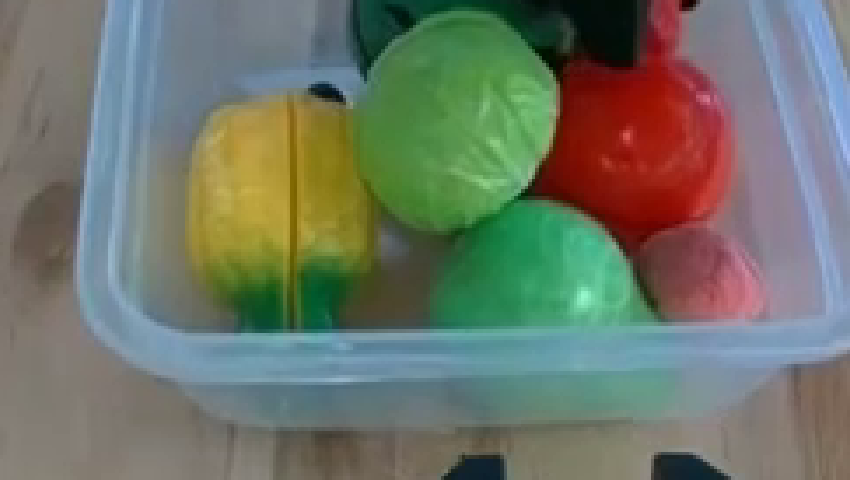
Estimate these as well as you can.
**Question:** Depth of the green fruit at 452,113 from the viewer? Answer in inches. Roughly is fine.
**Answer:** 10 inches.

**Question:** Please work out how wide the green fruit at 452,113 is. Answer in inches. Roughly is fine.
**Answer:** 2 inches.

